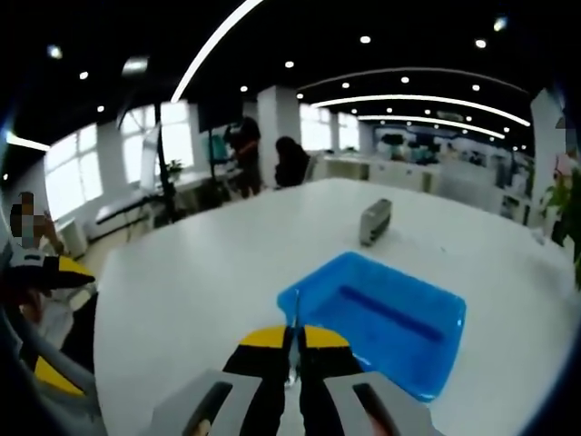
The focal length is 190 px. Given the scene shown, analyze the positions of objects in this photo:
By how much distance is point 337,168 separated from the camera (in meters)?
3.162

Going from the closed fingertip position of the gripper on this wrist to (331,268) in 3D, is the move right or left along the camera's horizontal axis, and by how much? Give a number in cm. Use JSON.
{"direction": "right", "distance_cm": 4.3}

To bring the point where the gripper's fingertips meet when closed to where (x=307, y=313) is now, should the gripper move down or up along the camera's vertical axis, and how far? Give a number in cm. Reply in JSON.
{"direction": "down", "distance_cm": 3.5}

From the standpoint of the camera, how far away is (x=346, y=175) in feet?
10.917

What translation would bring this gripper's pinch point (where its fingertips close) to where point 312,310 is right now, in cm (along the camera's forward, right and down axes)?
(9.5, 2.0, 3.3)

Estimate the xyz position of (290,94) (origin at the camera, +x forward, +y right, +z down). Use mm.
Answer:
(3352, -55, -2927)

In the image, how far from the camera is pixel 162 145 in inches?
24.39

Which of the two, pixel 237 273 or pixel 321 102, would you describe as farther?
pixel 321 102

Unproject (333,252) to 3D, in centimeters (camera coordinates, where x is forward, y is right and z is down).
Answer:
(35.2, 7.6, 3.7)

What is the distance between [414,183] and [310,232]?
7.313 feet

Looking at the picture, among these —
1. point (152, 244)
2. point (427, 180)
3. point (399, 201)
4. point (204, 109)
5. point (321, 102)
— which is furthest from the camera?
point (321, 102)

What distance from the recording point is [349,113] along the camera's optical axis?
4838mm

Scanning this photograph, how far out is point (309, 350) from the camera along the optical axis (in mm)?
74

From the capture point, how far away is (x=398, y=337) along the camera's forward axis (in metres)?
0.168

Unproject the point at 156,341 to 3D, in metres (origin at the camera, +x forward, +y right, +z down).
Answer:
(0.167, -0.171, 0.138)

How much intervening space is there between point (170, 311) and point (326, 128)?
18.829ft

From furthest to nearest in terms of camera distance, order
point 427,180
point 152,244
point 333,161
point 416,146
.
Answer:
point 416,146, point 333,161, point 427,180, point 152,244

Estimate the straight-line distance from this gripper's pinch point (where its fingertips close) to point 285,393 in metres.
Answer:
0.085

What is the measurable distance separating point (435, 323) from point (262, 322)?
206 mm

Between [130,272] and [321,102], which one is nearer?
[130,272]

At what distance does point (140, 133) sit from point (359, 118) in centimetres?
580.8

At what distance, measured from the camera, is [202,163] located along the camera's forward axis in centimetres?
385.3

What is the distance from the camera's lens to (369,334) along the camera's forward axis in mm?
180

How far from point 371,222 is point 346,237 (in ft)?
0.256

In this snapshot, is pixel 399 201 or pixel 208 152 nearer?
pixel 399 201

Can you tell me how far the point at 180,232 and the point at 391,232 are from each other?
562 millimetres

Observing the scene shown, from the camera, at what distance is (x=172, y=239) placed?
0.446 m
